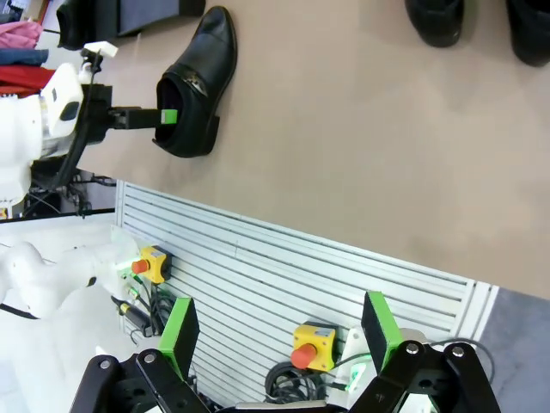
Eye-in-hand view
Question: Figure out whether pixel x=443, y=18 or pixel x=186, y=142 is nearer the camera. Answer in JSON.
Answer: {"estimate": "pixel x=443, y=18"}

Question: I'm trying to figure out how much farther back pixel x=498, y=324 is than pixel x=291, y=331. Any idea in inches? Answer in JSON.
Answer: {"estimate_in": 14.0}

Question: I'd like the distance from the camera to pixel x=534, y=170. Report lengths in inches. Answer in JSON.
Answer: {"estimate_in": 10.9}

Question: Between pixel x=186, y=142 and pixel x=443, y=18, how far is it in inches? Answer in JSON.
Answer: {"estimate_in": 15.5}

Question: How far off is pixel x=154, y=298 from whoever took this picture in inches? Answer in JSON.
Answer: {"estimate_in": 32.8}

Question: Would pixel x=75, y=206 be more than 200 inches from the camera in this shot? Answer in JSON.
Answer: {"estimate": false}

